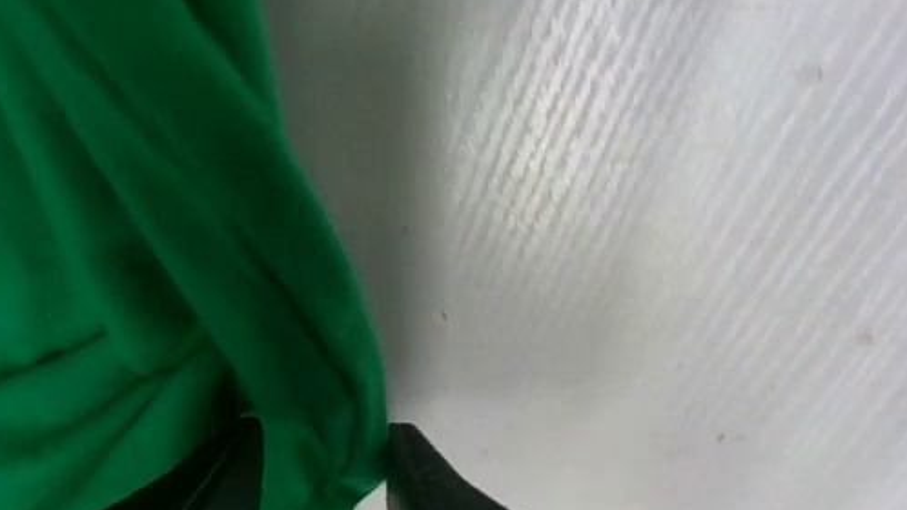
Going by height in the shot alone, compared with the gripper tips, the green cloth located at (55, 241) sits higher.
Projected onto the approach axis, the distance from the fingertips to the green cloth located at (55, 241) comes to 0.021 metres.
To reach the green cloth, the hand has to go left.
